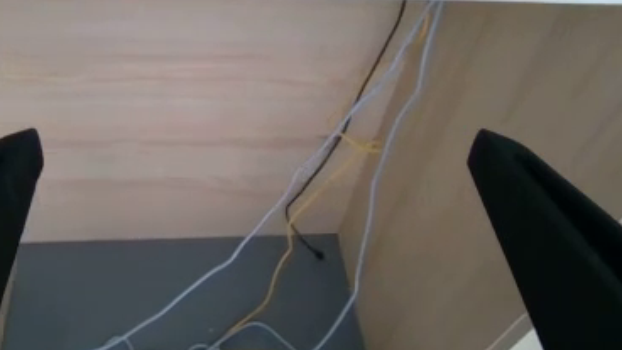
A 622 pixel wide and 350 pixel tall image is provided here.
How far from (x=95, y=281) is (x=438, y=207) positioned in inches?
29.08

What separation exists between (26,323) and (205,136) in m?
0.546

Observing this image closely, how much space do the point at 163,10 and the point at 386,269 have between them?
0.636m

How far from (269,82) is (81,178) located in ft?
1.413

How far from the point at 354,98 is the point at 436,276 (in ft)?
1.144

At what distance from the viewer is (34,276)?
117.3 centimetres

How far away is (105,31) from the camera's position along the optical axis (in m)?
0.866

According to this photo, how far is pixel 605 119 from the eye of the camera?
638 millimetres

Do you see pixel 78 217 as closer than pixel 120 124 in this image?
No

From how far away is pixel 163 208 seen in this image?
1.213 m

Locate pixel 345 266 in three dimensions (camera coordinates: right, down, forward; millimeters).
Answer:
(77, 213, 1342)

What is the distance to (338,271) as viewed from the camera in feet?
4.373

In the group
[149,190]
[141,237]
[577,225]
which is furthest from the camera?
[141,237]

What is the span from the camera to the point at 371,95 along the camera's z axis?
1064 mm

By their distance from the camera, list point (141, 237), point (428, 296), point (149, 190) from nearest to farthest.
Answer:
point (428, 296) < point (149, 190) < point (141, 237)

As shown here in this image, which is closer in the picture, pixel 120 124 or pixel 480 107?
pixel 480 107

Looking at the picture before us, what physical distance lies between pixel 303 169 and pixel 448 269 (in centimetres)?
39.2

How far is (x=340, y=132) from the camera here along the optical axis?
1.135 metres

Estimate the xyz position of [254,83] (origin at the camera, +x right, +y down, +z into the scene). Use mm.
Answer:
(-101, -160, 1008)

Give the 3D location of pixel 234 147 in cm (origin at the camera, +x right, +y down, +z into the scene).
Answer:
(-15.2, -5.1, 111.7)

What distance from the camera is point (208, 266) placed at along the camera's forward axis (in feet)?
4.183

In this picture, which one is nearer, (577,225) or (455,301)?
(577,225)

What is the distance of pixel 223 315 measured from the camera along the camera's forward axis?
121.3cm
